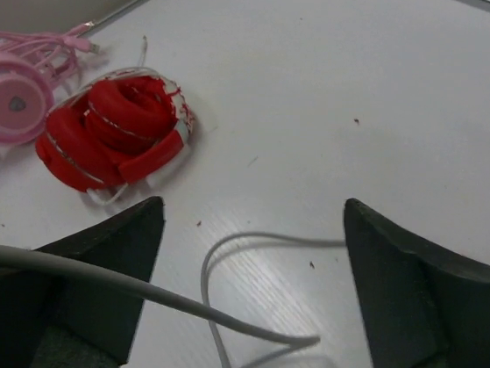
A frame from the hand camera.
The glossy red headset seen at [128, 122] would linger in the frame longest under a pan in which direction, right or left?
A) right
B) left
Answer: B) left
To check whether a tray fits between them, you run a ruler from the glossy red headset seen at [128, 122] toward the pink headset seen at [21, 68]. Which way in the picture does it point, left or right?
A) left
B) right
Answer: A) left
